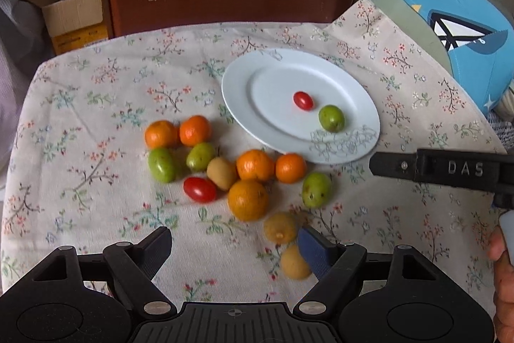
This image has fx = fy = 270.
Give your best guess for how wide the red cherry tomato at pixel (200, 190) is. I need it in millimeters.
=> 28
Please identify which of the green fruit at pixel (316, 187) and the white plate is nearest the camera.
=> green fruit
So how far away from us is the red cherry tomato at pixel (200, 190) in this picture (millimeters)?
=> 218
